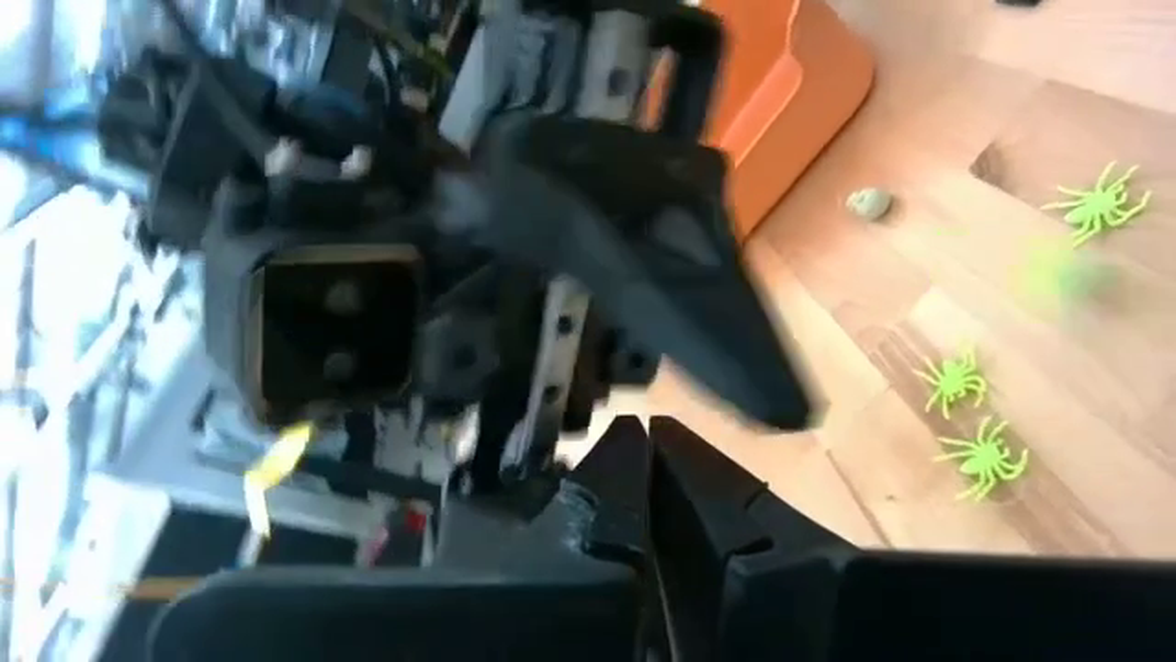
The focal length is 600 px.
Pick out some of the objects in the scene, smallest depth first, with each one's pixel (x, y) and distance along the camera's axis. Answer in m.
green plastic spider: [1092, 212], 0.224 m
green plastic spider: [985, 458], 0.231 m
green plastic spider: [954, 379], 0.253 m
orange plastic bin: [794, 74], 0.443 m

